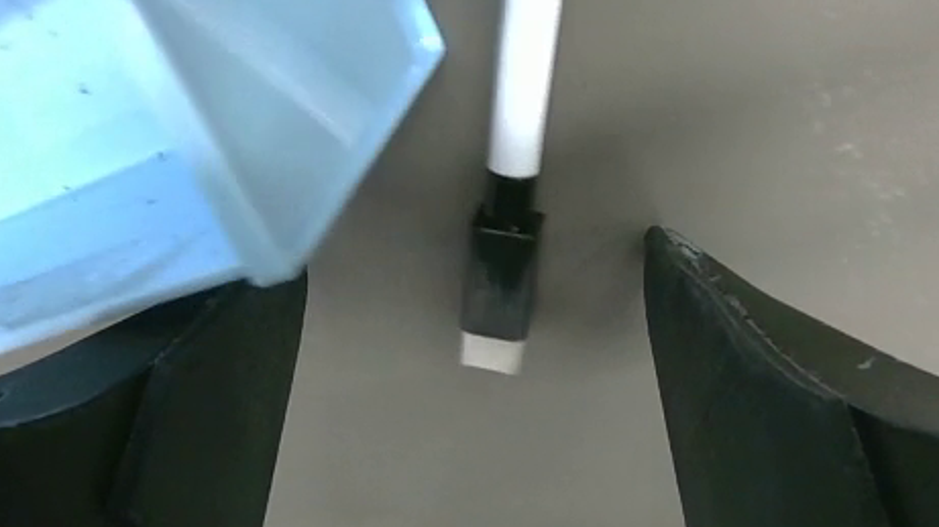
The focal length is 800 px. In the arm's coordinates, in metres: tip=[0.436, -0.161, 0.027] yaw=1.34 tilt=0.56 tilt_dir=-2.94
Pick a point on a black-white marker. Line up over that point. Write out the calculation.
Black-white marker: pixel (500, 283)
Where the gripper would land: (471, 254)
Gap right in the picture ≈ 0.005 m
Gap up in the picture ≈ -0.005 m
Picture right, in the arm's axes = (cos(yaw), sin(yaw)) = (cos(1.34), sin(1.34)) = (0.229, 0.973)
Picture up, in the arm's axes = (-sin(yaw), cos(yaw)) = (-0.973, 0.229)
Move = gap right × picture right + gap up × picture up = 0.005 × (0.229, 0.973) + (-0.005) × (-0.973, 0.229) = (0.006, 0.004) m
Goal = tip + move = (0.436, -0.161) + (0.006, 0.004) = (0.442, -0.157) m
Distance to move = √(0.006² + 0.004²) = 0.007 m
Lined up before moving (within 0.02 m)? 0.007 < 0.02, so yes
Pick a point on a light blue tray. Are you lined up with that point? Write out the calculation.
Light blue tray: pixel (92, 104)
Where the gripper would land: (471, 254)
Gap right in the picture ≈ -0.081 m
Gap up in the picture ≈ 0.024 m
Picture right, in the arm's axes = (cos(yaw), sin(yaw)) = (cos(1.34), sin(1.34)) = (0.229, 0.973)
Picture up, in the arm's axes = (-sin(yaw), cos(yaw)) = (-0.973, 0.229)
Move = gap right × picture right + gap up × picture up = -0.081 × (0.229, 0.973) + 0.024 × (-0.973, 0.229) = (-0.042, -0.073) m
Goal = tip + move = (0.436, -0.161) + (-0.042, -0.073) = (0.394, -0.234) m
Distance to move = √((-0.042)² + (-0.073)²) = 0.084 m
Lined up (within 0.02 m)? 0.084 ≥ 0.02, so no
